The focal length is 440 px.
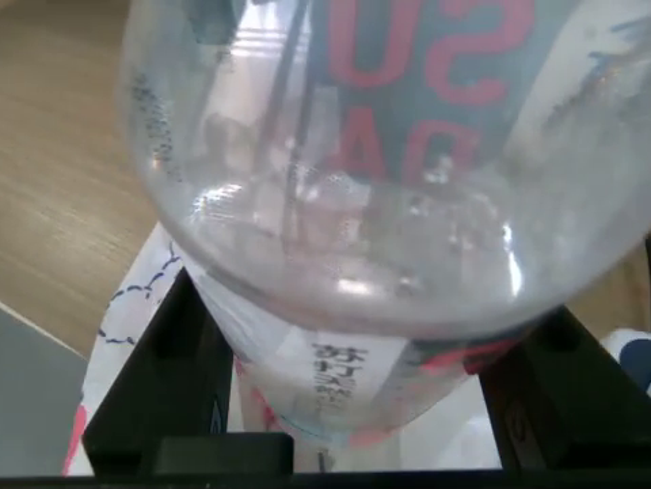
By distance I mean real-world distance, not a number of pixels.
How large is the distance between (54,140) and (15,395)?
89.3 cm

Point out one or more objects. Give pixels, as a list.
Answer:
- bottle [415, 177]
- bag [137, 326]

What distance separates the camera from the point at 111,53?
1.567 feet

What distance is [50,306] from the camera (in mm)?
297

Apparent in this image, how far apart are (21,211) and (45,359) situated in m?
0.880

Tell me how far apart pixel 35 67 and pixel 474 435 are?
0.555 metres

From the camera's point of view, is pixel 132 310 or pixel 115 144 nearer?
pixel 132 310

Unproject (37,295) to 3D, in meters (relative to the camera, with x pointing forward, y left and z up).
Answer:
(0.303, 0.205, -0.036)

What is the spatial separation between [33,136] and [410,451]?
1.392ft

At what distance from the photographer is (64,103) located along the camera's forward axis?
429 millimetres

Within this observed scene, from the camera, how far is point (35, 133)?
406 mm

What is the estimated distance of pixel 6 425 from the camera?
3.147 ft

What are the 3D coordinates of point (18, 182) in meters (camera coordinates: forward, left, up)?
(0.369, 0.268, 0.054)

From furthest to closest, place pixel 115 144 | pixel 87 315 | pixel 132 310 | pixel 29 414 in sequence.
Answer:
pixel 29 414 > pixel 115 144 > pixel 87 315 > pixel 132 310

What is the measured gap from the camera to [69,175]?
36.9 centimetres

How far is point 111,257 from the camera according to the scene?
12.47 inches

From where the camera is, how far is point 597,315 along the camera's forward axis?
0.255 m
